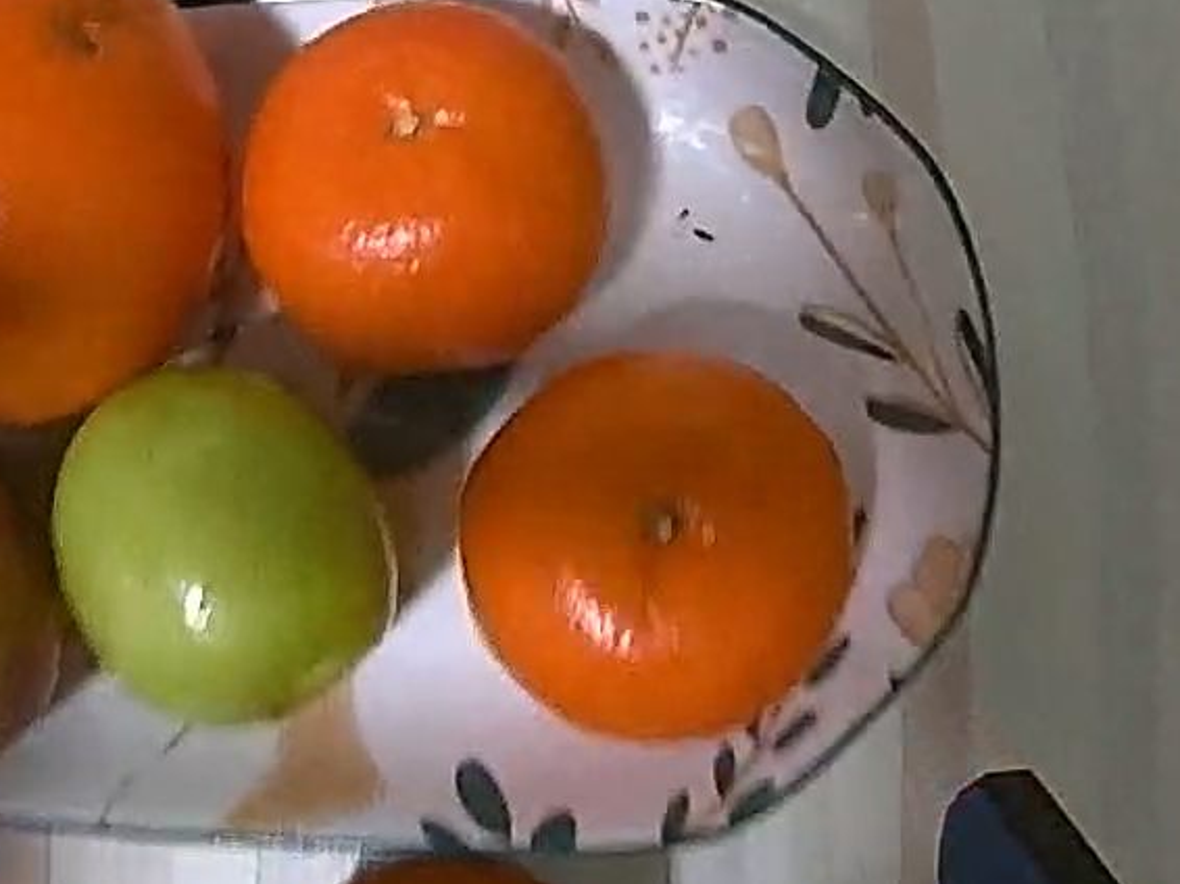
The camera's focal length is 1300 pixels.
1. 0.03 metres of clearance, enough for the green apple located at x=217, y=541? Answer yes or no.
no
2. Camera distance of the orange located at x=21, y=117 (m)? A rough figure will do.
0.19 metres
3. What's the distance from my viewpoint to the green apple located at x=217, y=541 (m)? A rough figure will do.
0.19 metres
